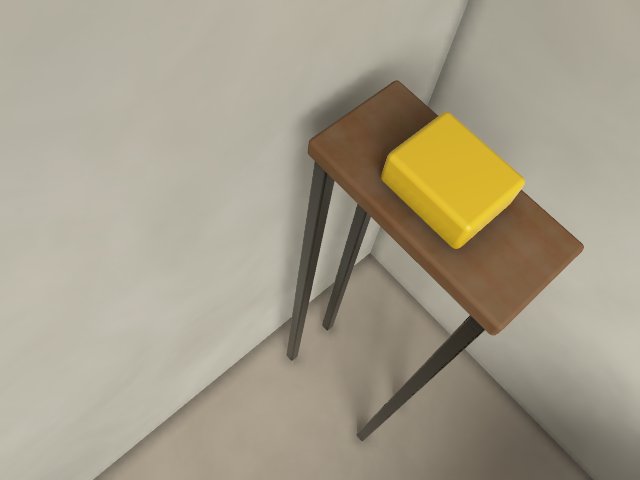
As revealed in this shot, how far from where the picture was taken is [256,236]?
1.290 m

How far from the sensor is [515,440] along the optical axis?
6.471ft

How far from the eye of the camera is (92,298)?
980 mm

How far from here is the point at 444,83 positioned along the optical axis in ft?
4.458

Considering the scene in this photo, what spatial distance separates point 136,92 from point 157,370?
94.2 centimetres

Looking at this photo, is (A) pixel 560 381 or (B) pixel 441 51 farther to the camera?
(A) pixel 560 381

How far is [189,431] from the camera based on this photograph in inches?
74.64

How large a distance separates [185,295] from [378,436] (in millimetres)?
973

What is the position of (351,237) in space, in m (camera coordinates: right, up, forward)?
(0.075, 0.006, 1.449)

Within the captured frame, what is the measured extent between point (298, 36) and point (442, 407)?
1.485 metres

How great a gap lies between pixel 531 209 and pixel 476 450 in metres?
1.270

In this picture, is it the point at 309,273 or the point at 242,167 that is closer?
the point at 242,167

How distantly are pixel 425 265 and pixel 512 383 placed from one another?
4.106 feet

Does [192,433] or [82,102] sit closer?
[82,102]

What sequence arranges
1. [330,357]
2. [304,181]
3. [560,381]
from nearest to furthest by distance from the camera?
[304,181], [560,381], [330,357]

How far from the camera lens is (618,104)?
1050 millimetres

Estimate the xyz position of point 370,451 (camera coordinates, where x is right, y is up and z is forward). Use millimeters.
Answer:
(159, -665, 1918)

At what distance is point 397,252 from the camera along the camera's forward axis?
6.684ft

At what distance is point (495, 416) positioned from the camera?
2.000 m

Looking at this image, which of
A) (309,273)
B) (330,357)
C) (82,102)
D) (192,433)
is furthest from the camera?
(330,357)

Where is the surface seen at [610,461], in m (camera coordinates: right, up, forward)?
(0.850, -0.648, 1.785)

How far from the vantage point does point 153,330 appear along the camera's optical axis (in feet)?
4.164

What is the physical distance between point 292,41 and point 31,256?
44.8 cm
